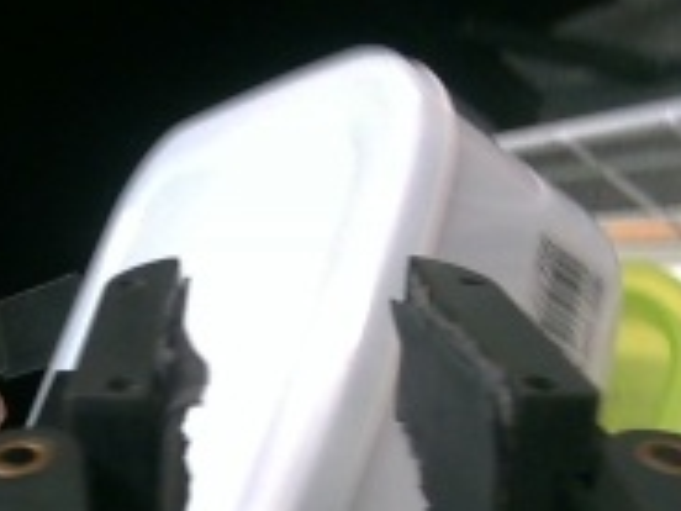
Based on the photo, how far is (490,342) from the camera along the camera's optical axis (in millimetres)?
82

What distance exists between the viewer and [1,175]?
1.088m

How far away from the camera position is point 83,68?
1.145m

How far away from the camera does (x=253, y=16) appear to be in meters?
1.282

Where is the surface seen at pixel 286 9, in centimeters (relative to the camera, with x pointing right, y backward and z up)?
(-9.1, -131.0, 39.6)

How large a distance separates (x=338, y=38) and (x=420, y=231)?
51.23 inches

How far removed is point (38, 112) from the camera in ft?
3.658

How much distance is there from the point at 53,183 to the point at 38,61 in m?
0.175

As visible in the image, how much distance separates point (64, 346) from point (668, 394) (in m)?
0.151

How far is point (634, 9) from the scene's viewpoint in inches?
53.31

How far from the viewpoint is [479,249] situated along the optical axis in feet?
0.387

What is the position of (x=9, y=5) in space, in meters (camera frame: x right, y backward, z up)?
(-0.465, -1.084, 0.352)

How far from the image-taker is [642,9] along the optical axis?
133.9 cm

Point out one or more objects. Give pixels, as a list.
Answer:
- container (312, 249)

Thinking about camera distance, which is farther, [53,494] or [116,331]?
[116,331]

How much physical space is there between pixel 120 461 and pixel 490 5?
134.6 cm
